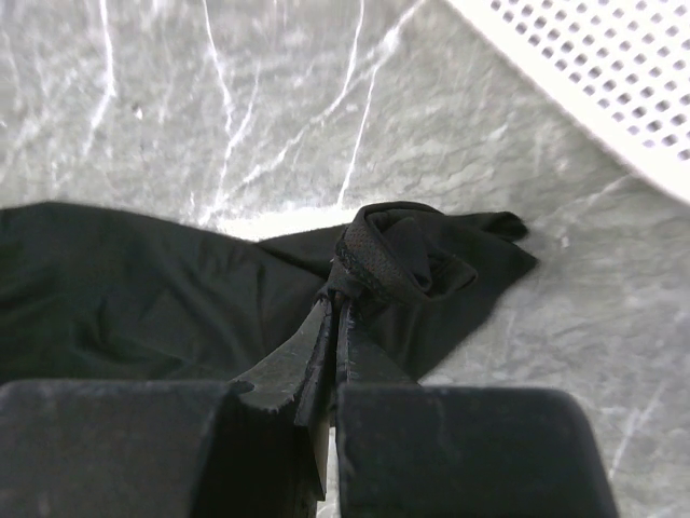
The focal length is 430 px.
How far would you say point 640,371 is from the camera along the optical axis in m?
0.26

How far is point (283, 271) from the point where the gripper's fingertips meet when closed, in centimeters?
18.1

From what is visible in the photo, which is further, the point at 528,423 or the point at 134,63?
the point at 134,63

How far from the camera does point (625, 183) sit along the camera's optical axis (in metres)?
0.26

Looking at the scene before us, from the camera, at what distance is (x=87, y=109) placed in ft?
1.30

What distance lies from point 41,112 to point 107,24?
0.367 feet

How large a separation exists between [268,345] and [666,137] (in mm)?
295

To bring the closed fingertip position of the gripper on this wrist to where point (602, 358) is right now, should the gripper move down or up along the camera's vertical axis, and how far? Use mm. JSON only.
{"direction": "down", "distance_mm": 45}

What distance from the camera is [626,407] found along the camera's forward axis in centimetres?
25.7

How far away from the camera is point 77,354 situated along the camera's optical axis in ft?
1.23

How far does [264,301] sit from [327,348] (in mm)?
232

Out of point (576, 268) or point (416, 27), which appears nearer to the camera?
point (576, 268)

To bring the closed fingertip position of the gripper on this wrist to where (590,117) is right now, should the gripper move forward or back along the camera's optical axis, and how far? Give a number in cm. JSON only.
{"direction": "forward", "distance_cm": 5.0}

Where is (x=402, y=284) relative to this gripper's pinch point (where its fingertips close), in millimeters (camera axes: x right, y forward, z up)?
(22, -8, 9)

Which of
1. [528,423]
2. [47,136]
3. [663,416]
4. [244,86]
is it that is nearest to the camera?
[528,423]

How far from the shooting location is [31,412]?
0.107 ft

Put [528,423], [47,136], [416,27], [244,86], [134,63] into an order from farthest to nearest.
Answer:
1. [47,136]
2. [134,63]
3. [244,86]
4. [416,27]
5. [528,423]

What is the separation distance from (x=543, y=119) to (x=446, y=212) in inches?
3.35

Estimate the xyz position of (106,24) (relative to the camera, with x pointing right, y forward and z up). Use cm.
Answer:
(-22.9, 38.9, 21.6)

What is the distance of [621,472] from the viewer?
0.846ft

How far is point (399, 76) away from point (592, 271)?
18.5 centimetres

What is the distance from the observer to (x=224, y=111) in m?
0.35

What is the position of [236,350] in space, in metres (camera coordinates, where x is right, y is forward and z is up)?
(-0.091, 0.330, -0.073)

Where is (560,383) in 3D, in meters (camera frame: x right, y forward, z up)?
(0.132, 0.269, -0.081)

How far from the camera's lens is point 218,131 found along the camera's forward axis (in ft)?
1.15

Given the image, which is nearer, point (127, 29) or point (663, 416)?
point (663, 416)

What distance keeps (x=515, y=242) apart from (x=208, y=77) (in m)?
0.28
